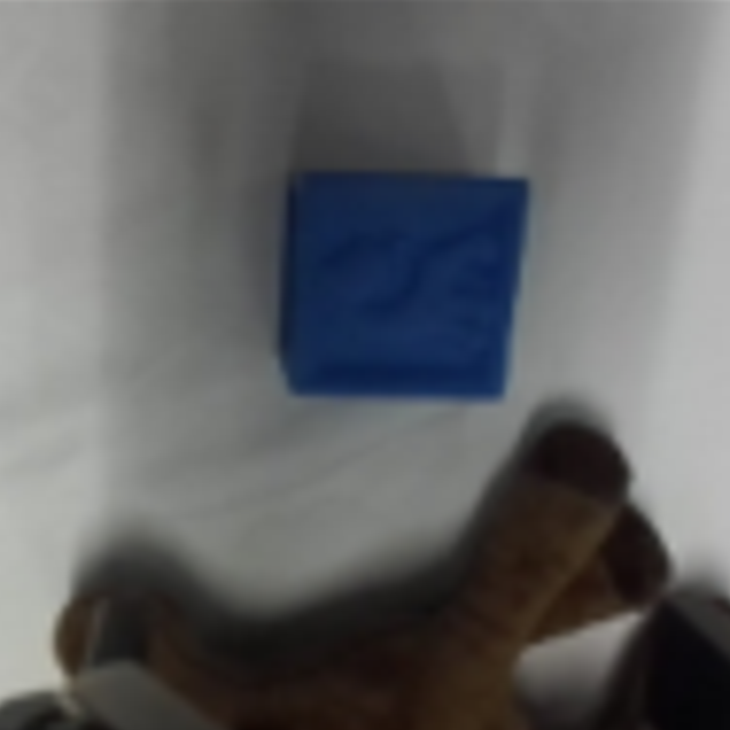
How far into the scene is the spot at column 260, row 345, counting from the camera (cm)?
29.3 centimetres
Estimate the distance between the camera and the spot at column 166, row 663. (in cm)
26.0 centimetres
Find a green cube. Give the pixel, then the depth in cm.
I can't spot any green cube.
